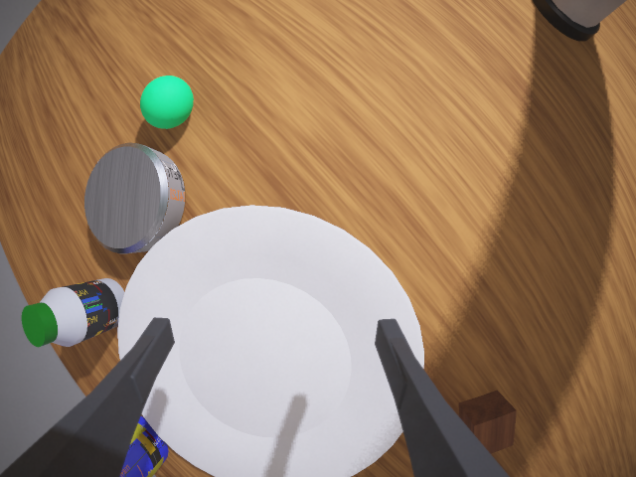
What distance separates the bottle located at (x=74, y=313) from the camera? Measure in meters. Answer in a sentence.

In this image, the depth of the bottle located at (x=74, y=313) is roughly 0.172 m.

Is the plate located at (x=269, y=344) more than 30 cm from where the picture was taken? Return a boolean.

false

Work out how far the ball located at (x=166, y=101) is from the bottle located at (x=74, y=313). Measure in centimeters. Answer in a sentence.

As the crow flies, the ball located at (x=166, y=101) to the bottle located at (x=74, y=313) is 16.6 cm.

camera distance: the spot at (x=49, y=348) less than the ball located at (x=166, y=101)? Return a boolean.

false

